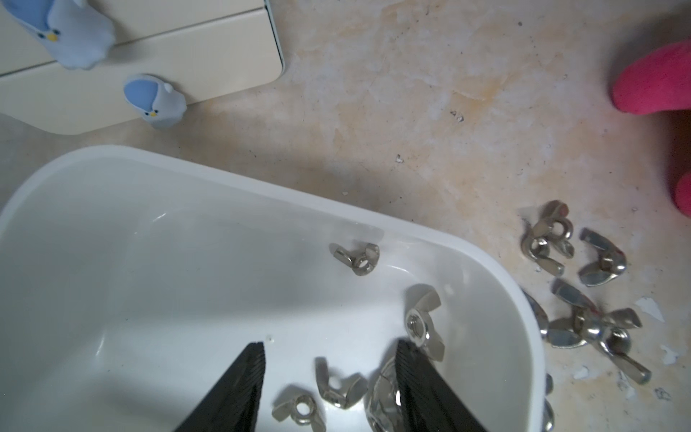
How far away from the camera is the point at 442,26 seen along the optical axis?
0.186 metres

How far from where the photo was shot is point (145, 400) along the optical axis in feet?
0.508

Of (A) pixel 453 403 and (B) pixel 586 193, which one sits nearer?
(A) pixel 453 403

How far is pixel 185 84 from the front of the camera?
0.157m

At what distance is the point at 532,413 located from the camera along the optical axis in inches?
3.71

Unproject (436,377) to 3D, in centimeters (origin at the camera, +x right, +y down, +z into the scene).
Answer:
(3.0, 4.5, 7.2)

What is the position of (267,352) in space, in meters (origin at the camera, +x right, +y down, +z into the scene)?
(-0.045, 0.083, 0.157)

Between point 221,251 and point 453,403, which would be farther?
point 221,251

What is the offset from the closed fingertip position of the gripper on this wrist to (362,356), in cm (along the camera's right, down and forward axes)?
(1.6, 3.5, 6.3)

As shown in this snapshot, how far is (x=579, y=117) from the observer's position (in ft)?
0.580

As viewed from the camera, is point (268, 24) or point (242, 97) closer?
point (268, 24)

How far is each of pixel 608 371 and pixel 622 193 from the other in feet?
0.370

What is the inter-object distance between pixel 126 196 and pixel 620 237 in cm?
32.6

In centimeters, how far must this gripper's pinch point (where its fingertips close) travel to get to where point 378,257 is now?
7.9

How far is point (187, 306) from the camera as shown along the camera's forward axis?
16.2 centimetres

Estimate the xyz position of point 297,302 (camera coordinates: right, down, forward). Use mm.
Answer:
(-27, 54, 161)

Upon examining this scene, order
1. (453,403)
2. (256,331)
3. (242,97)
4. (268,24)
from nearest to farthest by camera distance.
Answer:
(453,403)
(268,24)
(256,331)
(242,97)

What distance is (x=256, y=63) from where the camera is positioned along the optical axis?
158mm

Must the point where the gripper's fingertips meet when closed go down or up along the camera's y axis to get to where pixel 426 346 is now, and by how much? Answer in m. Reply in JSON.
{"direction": "down", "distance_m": 0.028}

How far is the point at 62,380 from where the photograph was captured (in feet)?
0.511

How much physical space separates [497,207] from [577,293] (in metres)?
0.068

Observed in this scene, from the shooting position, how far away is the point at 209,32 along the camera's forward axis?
130 mm

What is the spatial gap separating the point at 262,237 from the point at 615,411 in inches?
9.86

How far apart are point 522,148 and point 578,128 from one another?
0.145 feet

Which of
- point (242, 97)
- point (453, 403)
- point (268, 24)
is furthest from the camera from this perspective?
point (242, 97)

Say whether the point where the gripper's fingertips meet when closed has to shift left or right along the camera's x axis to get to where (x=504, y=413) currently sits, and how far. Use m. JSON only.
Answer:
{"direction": "right", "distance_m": 0.073}

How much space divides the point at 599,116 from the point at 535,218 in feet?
0.291
